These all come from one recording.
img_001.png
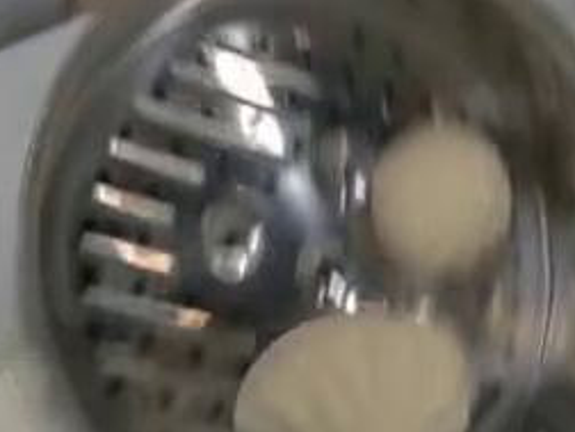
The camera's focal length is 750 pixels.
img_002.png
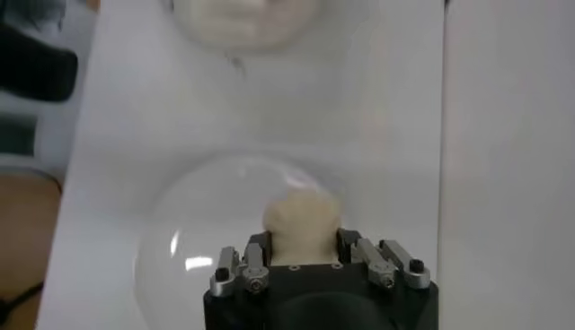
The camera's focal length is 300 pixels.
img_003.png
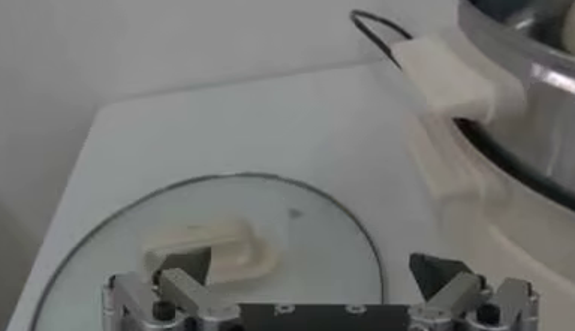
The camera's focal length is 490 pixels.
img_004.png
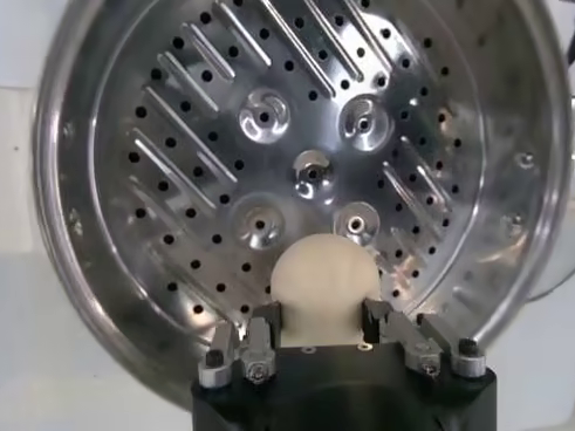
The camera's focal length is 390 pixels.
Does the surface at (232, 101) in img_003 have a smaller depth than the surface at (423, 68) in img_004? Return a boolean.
false

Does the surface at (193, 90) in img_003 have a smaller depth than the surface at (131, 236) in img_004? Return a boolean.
false

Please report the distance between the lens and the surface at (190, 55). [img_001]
about 369 mm

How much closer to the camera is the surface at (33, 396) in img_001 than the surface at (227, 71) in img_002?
192 mm

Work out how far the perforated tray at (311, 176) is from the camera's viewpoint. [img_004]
about 276 mm

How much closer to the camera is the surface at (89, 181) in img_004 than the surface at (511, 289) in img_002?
321 mm

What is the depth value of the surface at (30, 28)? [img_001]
about 992 mm

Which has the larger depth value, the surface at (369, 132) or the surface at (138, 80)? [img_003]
the surface at (138, 80)

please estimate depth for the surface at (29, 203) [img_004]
about 196 mm

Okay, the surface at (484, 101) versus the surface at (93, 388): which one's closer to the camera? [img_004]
the surface at (484, 101)

